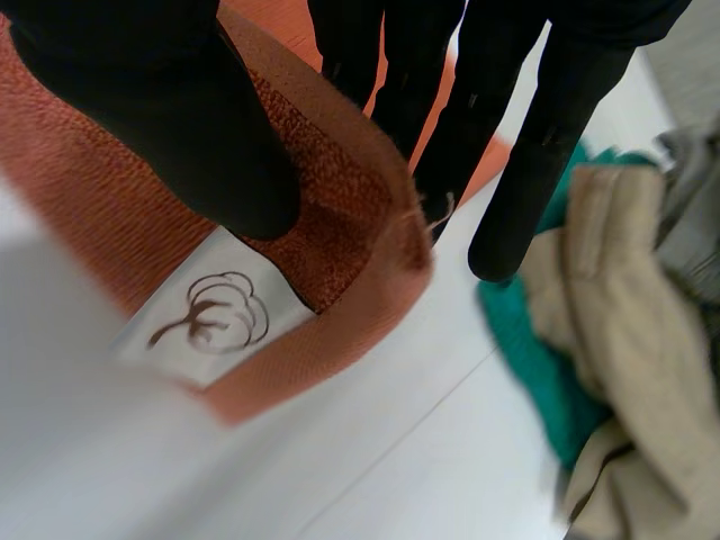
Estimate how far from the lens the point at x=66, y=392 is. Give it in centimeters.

19.3

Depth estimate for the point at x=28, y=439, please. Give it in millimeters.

185

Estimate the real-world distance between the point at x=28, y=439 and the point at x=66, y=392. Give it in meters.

0.022

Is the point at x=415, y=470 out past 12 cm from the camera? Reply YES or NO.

YES.

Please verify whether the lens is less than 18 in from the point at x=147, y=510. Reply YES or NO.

YES.

